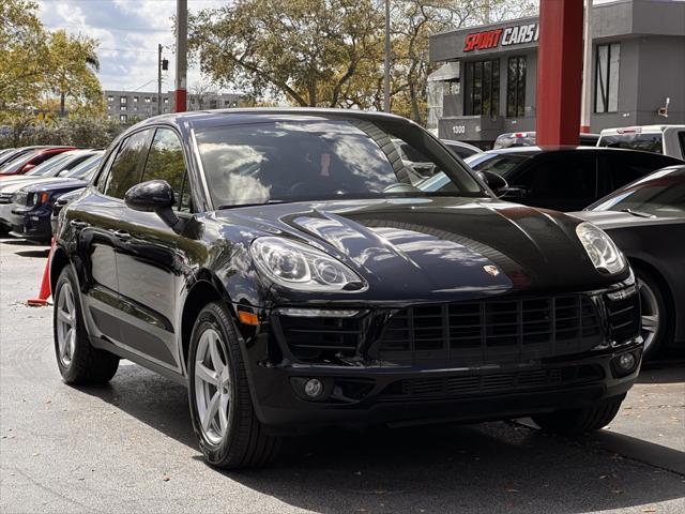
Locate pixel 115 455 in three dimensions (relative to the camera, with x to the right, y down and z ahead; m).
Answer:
(-1.13, 0.99, 5.81)

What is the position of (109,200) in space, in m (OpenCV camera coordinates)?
(-1.45, -0.35, 7.23)

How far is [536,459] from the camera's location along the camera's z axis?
5551 millimetres

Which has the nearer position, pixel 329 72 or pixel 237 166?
pixel 237 166

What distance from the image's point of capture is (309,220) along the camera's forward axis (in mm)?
5441

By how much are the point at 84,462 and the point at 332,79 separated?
51600mm

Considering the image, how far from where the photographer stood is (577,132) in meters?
15.0

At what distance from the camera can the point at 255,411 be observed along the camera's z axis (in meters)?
5.03

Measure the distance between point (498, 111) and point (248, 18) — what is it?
12788 millimetres

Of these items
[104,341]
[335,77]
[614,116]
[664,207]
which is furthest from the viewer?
[335,77]

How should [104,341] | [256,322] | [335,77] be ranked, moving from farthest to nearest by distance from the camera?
[335,77] > [104,341] > [256,322]

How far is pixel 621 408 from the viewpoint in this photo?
6.75 metres

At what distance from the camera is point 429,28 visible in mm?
61594

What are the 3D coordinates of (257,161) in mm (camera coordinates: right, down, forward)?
(-447, -504, 6125)

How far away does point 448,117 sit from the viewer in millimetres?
59125

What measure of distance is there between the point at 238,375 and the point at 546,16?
10.8 metres

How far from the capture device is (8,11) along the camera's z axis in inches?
2003

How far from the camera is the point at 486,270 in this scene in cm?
498

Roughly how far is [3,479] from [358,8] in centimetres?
5156

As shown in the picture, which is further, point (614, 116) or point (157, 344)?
point (614, 116)

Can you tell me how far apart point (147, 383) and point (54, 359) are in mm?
1244

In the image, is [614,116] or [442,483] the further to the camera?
[614,116]

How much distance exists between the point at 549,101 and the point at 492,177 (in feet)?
26.9
